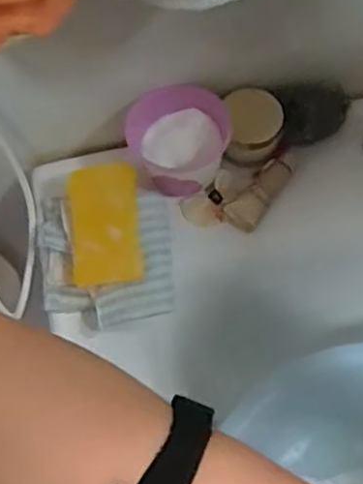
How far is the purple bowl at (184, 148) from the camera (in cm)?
58.8
